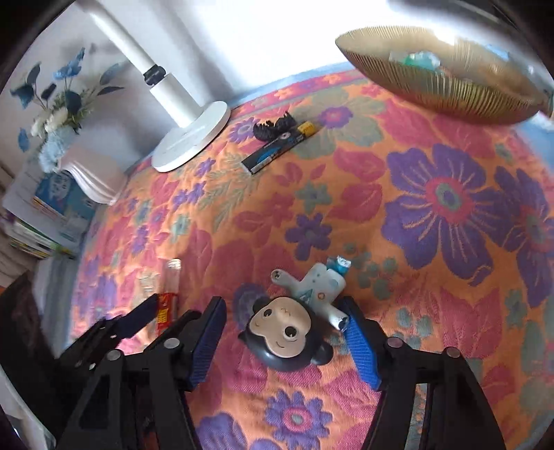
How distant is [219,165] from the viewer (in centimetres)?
22.7

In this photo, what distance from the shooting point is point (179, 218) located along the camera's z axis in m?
0.212

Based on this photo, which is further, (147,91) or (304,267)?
(147,91)

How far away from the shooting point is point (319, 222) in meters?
0.148

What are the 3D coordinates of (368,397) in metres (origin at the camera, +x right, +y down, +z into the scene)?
(0.049, 0.084, 0.088)

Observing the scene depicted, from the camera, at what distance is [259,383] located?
0.373 feet

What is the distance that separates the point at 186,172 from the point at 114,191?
0.736 feet

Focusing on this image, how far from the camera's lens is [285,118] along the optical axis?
19.5 cm

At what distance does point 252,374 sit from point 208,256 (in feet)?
0.331

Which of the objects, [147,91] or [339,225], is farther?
[147,91]

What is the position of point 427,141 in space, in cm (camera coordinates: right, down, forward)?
(13.2, -9.3, 13.9)

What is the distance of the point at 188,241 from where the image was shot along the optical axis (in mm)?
191

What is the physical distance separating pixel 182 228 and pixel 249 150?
111 millimetres

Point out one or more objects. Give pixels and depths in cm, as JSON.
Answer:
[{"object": "monkey figurine", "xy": [298, 318], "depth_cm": 9.4}]

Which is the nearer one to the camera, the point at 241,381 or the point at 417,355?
the point at 417,355

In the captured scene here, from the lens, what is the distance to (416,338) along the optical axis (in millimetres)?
92

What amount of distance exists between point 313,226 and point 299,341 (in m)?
0.082

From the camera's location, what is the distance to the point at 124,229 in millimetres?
263
